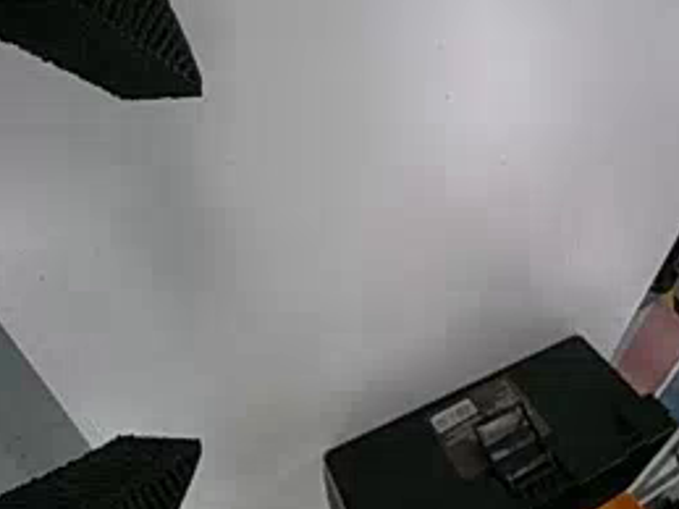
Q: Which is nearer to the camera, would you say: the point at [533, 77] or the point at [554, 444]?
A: The point at [533, 77].
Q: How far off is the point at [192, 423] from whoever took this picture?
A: 44.0cm.
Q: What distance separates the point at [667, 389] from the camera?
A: 410.2cm.
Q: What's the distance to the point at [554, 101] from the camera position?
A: 37.0cm.
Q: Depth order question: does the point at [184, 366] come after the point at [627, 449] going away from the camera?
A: No.
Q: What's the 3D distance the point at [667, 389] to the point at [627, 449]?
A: 431.9cm.
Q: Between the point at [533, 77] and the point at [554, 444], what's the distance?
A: 36.6cm.
